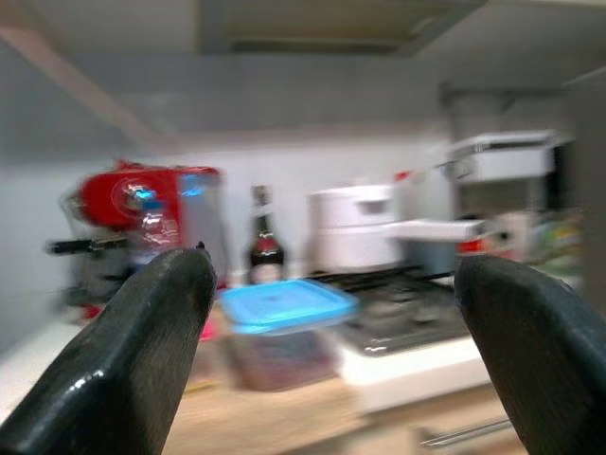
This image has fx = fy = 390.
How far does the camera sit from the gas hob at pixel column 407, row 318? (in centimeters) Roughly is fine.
That's 57 cm.
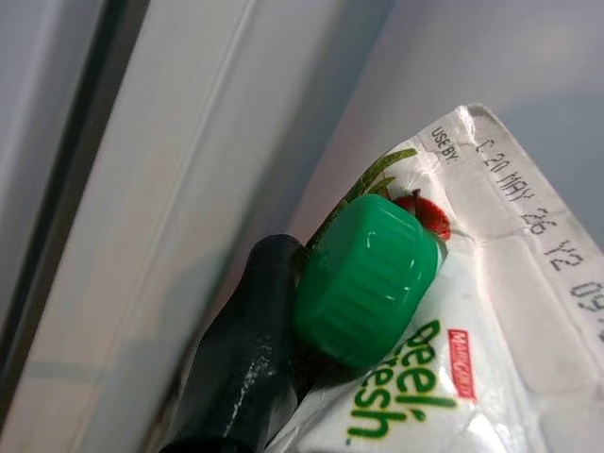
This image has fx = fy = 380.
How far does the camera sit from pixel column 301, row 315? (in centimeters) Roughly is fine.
That's 6 cm.
